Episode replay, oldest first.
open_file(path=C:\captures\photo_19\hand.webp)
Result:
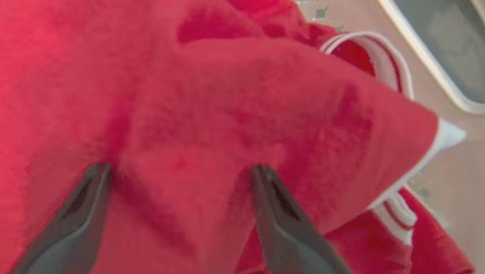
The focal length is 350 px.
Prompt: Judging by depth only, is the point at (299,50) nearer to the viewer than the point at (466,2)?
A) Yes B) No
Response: A

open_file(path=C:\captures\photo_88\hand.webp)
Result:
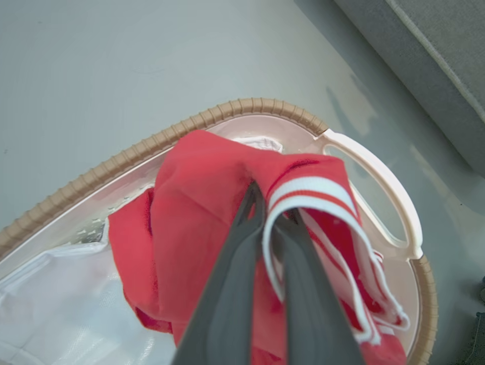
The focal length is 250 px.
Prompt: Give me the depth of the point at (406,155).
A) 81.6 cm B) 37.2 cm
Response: B

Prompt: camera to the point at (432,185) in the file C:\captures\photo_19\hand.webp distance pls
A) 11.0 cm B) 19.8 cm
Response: B

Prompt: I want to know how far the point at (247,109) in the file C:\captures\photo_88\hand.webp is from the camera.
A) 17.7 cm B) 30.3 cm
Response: A

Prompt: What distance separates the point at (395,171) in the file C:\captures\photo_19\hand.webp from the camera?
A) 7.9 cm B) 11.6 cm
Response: B

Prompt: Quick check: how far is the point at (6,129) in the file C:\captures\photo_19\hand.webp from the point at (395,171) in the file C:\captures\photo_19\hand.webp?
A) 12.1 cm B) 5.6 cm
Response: A

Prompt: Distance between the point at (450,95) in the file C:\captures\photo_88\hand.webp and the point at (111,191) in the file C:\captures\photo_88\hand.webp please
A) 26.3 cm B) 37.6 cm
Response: B

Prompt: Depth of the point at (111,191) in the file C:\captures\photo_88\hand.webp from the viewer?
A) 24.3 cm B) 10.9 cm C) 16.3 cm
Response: C

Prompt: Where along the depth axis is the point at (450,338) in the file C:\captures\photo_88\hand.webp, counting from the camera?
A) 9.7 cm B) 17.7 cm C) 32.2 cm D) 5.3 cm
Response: C

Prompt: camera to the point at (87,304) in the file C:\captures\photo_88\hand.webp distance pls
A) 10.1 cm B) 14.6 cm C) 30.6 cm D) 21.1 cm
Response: D

